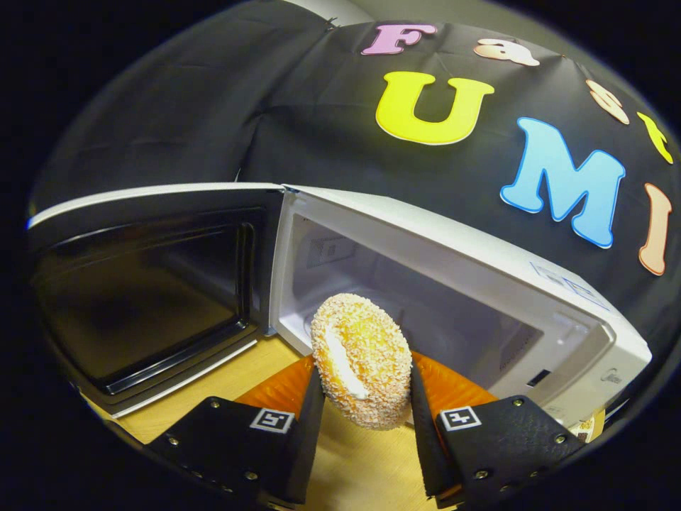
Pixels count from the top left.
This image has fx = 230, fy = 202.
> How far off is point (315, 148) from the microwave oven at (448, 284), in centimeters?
69.6 centimeters
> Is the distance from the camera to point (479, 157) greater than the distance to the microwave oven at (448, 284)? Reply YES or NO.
YES
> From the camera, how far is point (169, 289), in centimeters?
16.6 centimeters
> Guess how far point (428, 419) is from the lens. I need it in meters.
0.063 meters
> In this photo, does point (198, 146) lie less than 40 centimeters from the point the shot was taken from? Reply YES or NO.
NO
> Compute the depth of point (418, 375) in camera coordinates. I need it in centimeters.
10.2 centimeters
